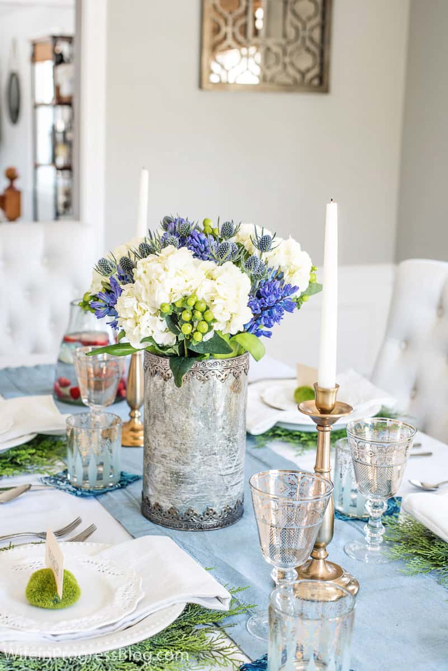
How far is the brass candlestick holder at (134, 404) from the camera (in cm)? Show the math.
Edges: (132, 354), (132, 447)
Physical span ≈ 17.0 cm
Span in pixels = 447 - 354 = 93 px
Focal length ≈ 820 px
Depth = focal length * physical span / span in pixels = 820 * 17.0 / 93 = 149.9 cm
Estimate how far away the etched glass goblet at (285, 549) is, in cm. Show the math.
Edges: (270, 470), (266, 640)
Physical span ≈ 18.1 cm
Span in pixels = sqrt((270 - 266)^2 + (640 - 470)^2) = 170 px
Depth = focal length * physical span / span in pixels = 820 * 18.1 / 170 = 87.3 cm
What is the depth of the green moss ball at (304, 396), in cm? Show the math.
Edges: (293, 395), (314, 395)
Physical span ≈ 4.2 cm
Span in pixels = 314 - 293 = 21 px
Depth = focal length * physical span / span in pixels = 820 * 4.2 / 21 = 164.0 cm
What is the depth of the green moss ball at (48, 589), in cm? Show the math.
Edges: (25, 590), (80, 590)
Physical span ≈ 5.8 cm
Span in pixels = 80 - 25 = 55 px
Depth = focal length * physical span / span in pixels = 820 * 5.8 / 55 = 86.5 cm
